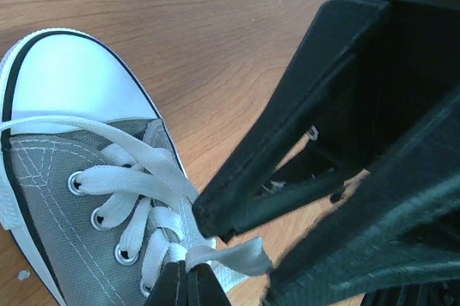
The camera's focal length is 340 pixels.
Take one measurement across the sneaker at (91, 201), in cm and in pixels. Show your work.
Actual size ~ 8.3 cm
Edge pixels: (27, 259), (167, 133)
Size in pixels = sqrt((167 - 27)**2 + (259 - 133)**2) = 188 px
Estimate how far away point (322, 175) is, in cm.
11.7
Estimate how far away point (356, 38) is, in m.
0.089
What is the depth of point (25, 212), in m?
0.129
